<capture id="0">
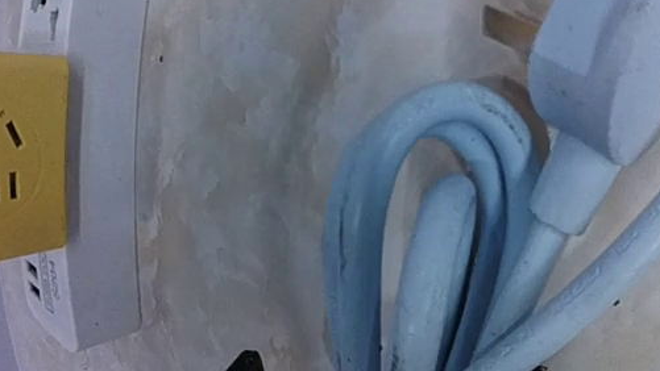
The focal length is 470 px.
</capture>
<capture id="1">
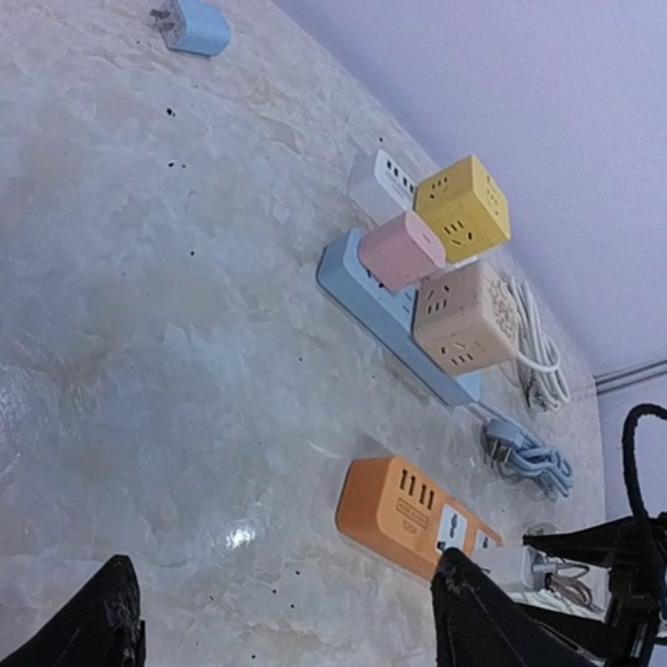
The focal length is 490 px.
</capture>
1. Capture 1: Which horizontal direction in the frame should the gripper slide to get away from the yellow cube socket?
Left
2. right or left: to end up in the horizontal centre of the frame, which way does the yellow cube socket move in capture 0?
Right
